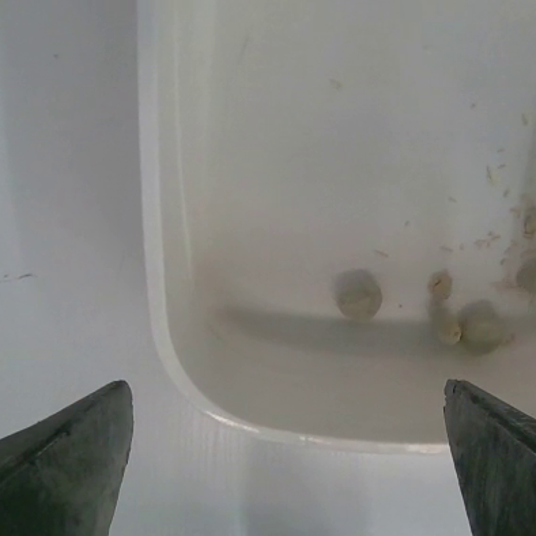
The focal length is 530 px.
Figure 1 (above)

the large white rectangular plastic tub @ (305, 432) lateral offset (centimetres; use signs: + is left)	-0.8
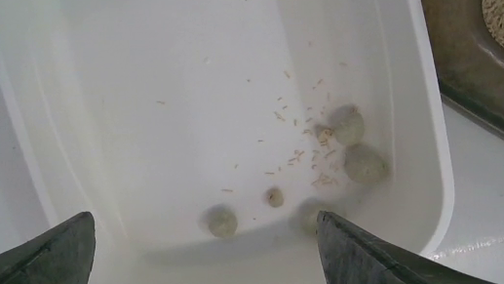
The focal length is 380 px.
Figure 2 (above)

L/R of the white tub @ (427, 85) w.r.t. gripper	right
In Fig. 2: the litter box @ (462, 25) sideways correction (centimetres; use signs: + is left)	-17.9
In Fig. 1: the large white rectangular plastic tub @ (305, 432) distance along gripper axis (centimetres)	6.6
